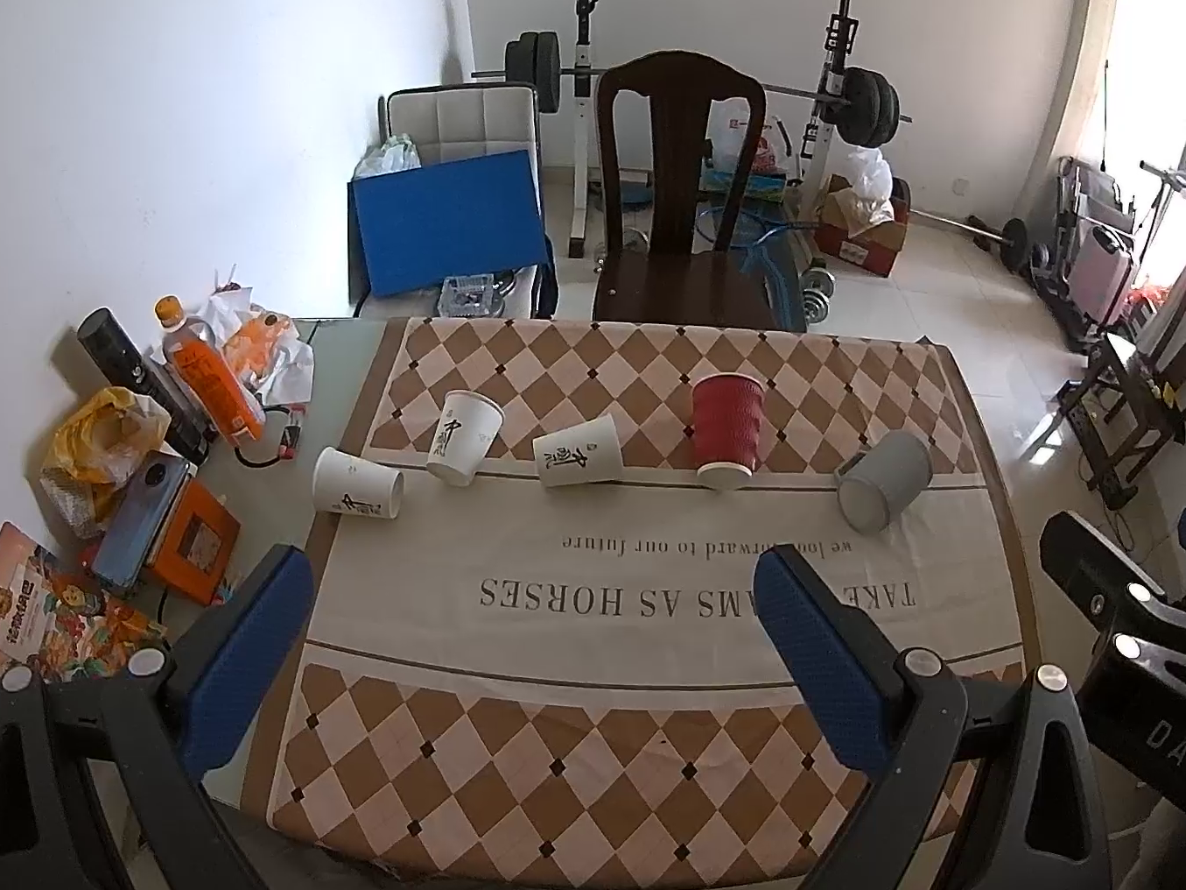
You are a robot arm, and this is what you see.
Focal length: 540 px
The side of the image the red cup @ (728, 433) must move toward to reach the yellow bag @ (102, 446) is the left.
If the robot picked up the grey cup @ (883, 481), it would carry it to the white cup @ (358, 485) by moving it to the left in the frame.
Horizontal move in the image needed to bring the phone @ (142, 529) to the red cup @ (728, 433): right.
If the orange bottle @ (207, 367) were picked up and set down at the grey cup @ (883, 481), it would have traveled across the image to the right.
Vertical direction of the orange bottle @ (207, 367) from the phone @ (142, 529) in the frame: up
